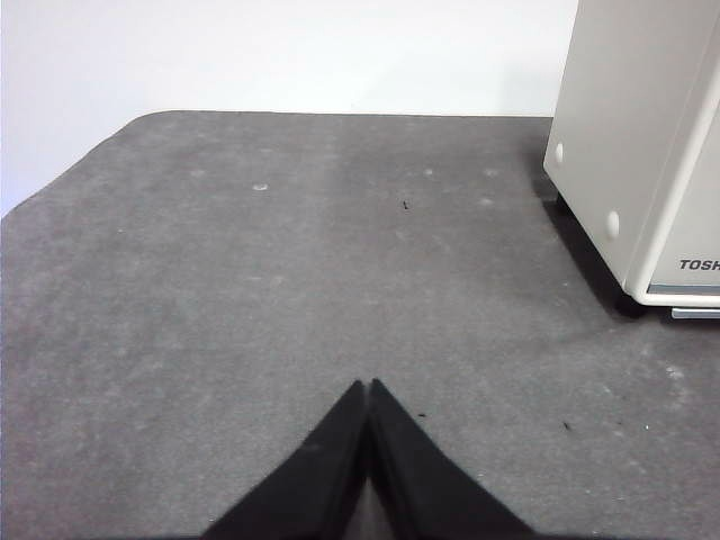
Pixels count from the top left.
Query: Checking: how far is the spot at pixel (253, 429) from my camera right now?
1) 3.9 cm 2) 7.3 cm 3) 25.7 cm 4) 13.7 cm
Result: 3
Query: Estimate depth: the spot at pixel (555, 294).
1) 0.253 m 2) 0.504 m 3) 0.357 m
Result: 3
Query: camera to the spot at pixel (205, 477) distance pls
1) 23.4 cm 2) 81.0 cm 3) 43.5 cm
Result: 1
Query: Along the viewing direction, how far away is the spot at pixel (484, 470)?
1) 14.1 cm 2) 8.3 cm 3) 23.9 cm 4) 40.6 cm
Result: 3
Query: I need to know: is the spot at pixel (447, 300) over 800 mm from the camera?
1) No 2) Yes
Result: 1
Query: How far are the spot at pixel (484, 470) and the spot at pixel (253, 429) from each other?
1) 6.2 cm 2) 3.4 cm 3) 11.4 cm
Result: 3
